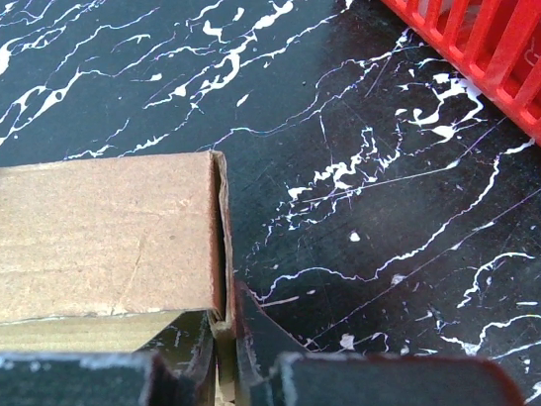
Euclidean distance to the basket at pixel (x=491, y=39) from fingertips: 159 millimeters.
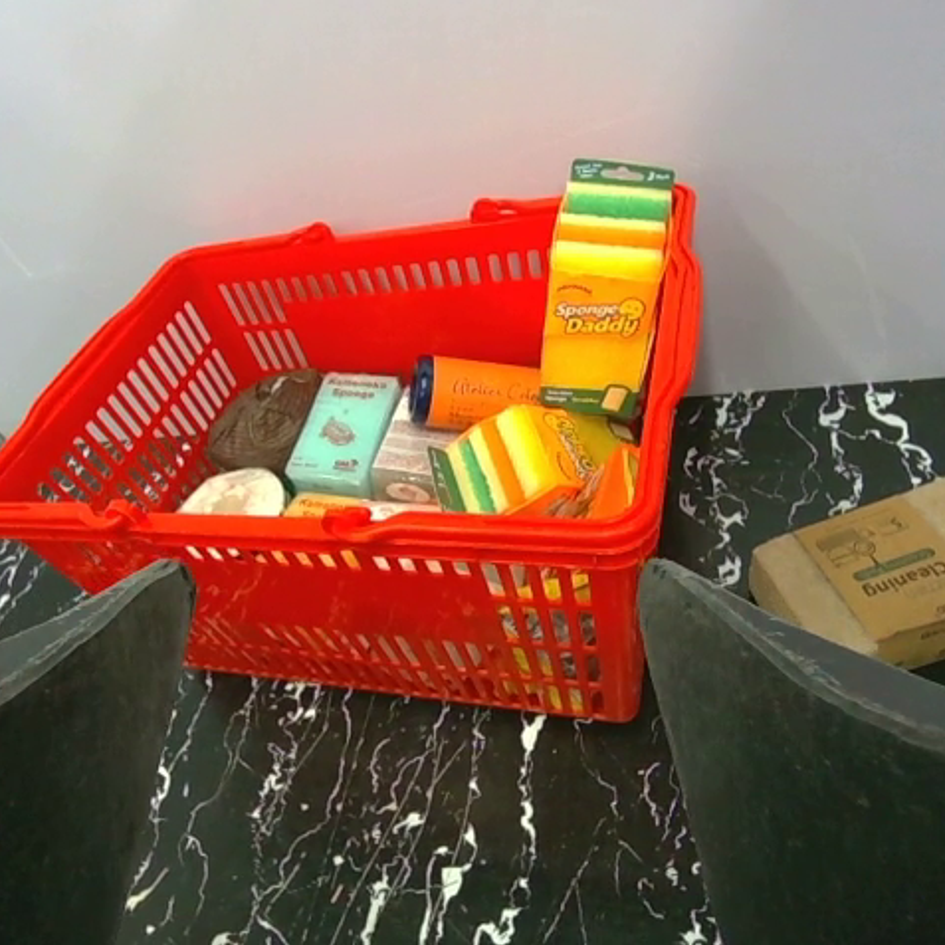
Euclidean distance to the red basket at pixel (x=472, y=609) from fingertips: 292 millimeters.
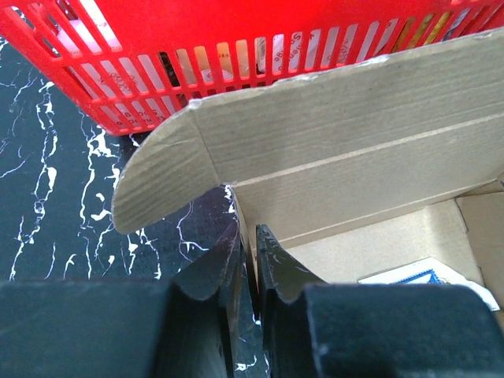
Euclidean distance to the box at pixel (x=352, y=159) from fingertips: 58 millimeters.
